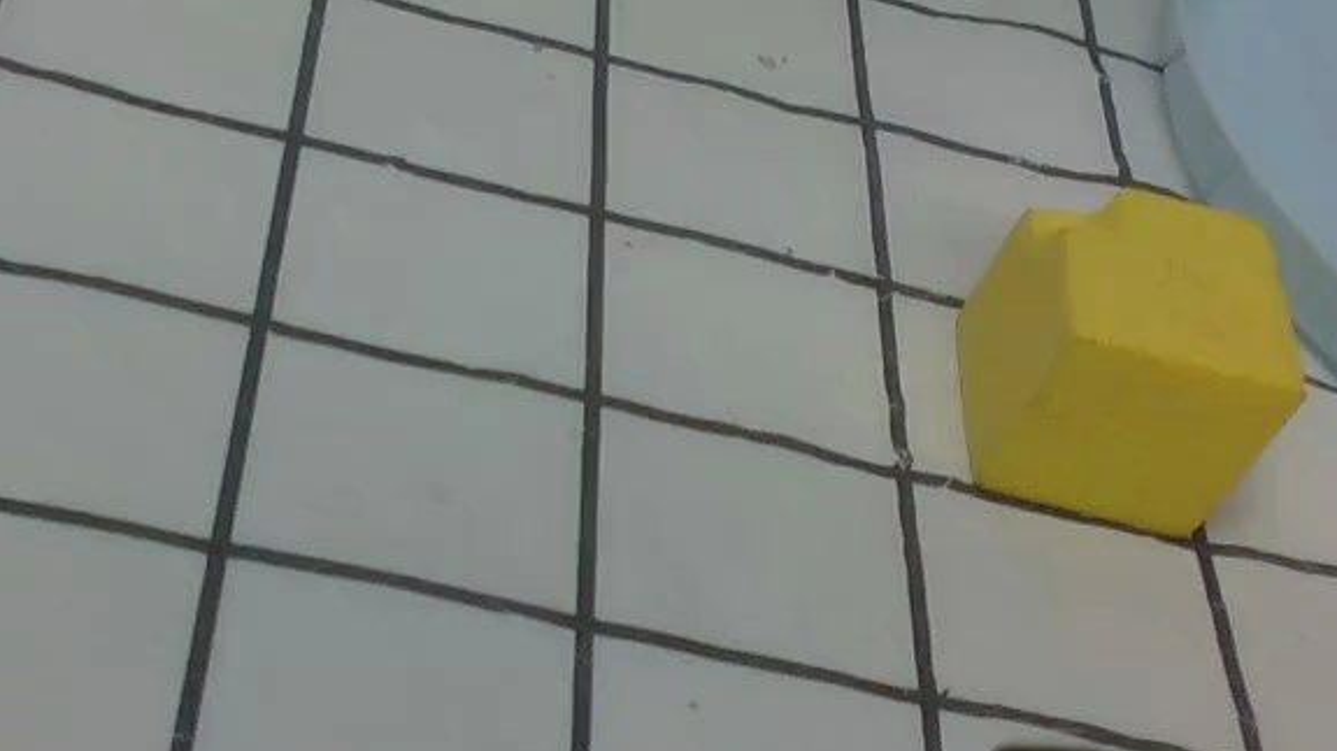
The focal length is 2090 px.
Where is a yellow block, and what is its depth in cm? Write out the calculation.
Pixel: (1126, 342)
Opposite edges: (960, 314), (1301, 399)
Size in pixels = √((1301 − 960)² + (399 − 314)²) = 351 px
True size ≈ 5.2 cm
Distance from the camera = focal length × true size ÷ size in pixels = 2090 × 5.2 ÷ 351 = 31.0 cm
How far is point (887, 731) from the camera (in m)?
0.273
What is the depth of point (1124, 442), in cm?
29.9
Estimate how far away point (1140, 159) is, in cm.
37.4
